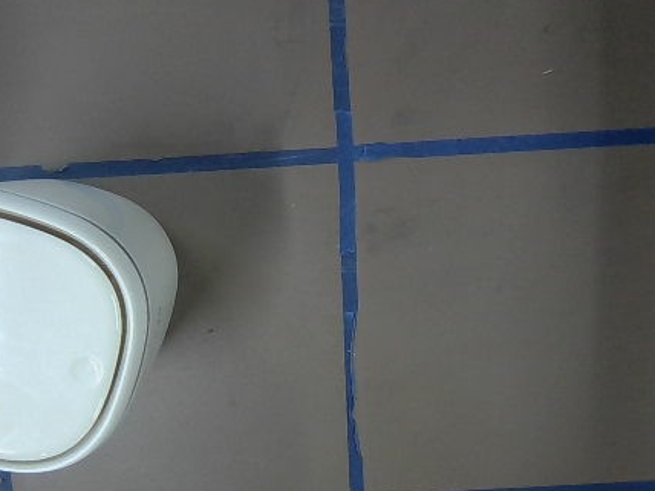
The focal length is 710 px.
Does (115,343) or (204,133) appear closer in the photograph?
(115,343)

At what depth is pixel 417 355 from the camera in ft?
1.522

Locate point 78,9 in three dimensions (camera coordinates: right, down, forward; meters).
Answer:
(-0.147, -0.139, 0.422)

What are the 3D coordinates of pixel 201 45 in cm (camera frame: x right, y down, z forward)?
(-7.5, -11.9, 42.7)

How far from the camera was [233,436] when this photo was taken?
0.471 meters

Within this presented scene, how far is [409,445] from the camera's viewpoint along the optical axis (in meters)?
0.475

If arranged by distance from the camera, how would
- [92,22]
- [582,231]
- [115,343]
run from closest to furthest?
1. [115,343]
2. [92,22]
3. [582,231]

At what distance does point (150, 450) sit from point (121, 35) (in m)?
0.268

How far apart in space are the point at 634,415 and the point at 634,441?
0.019 m

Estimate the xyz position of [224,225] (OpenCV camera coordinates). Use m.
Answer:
(-0.065, -0.012, 0.446)

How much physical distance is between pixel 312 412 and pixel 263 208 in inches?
5.52

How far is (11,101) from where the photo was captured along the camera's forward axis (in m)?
0.430

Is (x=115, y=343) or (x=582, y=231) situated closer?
(x=115, y=343)

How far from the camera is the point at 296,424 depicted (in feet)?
1.543

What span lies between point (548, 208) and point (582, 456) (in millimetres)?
173

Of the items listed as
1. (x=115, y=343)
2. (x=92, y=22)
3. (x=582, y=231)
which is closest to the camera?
(x=115, y=343)

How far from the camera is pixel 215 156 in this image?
0.438 m

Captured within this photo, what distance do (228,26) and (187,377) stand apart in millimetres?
223

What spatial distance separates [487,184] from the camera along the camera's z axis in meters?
0.445

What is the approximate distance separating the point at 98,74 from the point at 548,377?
1.130 feet

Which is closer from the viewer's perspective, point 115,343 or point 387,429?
point 115,343

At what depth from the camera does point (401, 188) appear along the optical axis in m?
0.445

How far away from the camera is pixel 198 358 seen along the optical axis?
0.461 m
